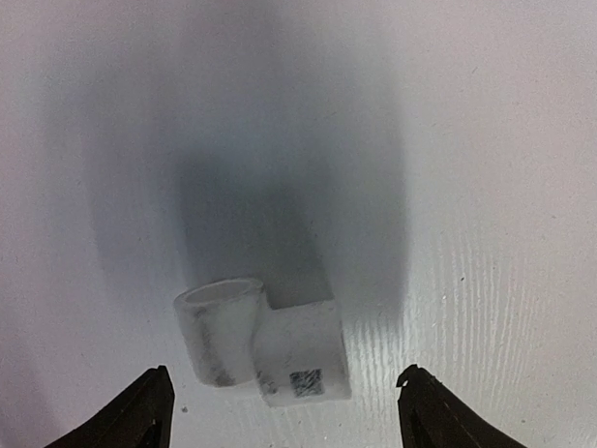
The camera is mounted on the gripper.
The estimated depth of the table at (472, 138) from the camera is 12 cm.
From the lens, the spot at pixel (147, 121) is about 12 cm away.
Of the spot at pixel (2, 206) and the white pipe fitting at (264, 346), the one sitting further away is the spot at pixel (2, 206).
